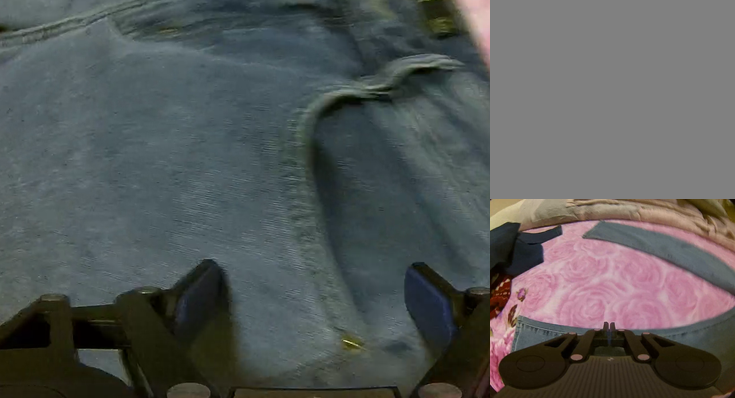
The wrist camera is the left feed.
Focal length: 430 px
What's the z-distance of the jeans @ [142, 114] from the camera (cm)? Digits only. 18.8
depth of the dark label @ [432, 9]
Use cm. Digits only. 19.3
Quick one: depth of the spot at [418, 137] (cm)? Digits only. 16.4
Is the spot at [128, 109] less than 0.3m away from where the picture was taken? yes
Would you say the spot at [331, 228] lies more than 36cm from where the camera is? no
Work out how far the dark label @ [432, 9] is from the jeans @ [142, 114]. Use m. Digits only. 0.157
